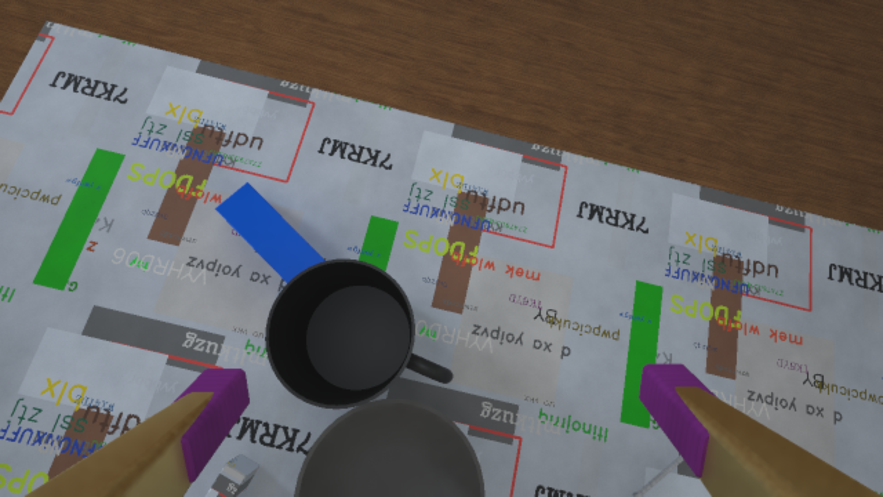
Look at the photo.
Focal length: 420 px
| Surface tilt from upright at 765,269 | 90 degrees |
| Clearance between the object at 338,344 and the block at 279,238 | 0.4 inches |
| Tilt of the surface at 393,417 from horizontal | 46 degrees |
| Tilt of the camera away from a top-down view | 14 degrees |
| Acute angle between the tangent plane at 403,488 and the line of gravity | 90 degrees |
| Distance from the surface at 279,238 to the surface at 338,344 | 3.8 inches |
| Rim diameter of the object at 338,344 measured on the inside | 3.3 inches |
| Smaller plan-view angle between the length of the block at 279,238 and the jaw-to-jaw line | 45 degrees |
